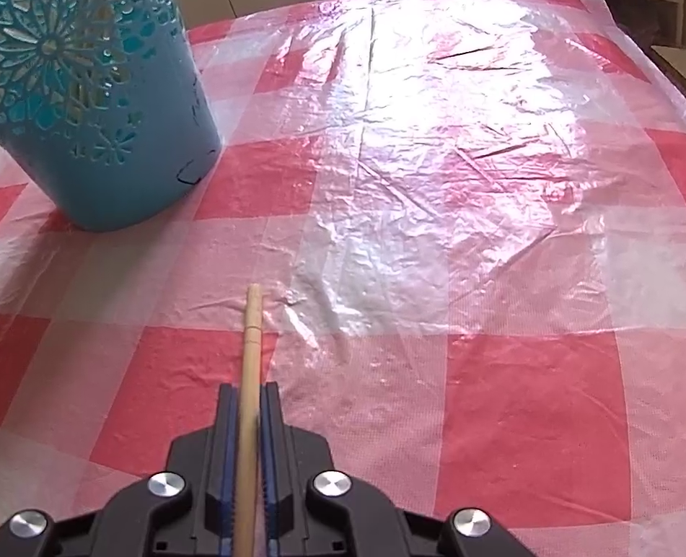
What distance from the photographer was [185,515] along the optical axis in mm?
69

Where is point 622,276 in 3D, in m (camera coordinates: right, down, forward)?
(0.098, -0.001, 0.132)

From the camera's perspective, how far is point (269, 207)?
0.188 meters

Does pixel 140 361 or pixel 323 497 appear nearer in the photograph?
pixel 323 497

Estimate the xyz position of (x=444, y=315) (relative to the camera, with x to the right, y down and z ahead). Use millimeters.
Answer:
(33, 11, 139)

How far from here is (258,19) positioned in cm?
35.2

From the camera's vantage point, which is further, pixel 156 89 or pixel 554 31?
pixel 554 31

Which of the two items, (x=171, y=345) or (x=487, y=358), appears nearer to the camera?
(x=487, y=358)

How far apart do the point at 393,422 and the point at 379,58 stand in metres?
0.228

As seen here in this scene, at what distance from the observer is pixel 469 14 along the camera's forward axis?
0.922ft

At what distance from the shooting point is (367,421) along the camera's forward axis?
12.1 cm

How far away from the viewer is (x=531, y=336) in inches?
5.01

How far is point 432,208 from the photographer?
16.9 centimetres

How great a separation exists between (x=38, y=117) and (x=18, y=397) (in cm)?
11.8

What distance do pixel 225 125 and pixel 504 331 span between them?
0.192m

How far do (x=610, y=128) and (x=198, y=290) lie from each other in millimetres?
207

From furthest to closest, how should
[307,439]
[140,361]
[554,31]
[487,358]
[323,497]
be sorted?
[554,31] → [140,361] → [487,358] → [307,439] → [323,497]

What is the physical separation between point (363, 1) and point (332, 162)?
0.759ft

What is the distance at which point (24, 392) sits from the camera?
144 millimetres

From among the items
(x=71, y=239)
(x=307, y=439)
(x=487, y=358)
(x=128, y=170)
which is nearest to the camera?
(x=307, y=439)

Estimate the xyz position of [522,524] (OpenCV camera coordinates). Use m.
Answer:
(0.049, 0.060, 0.094)

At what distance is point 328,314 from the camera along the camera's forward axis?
14.7 cm
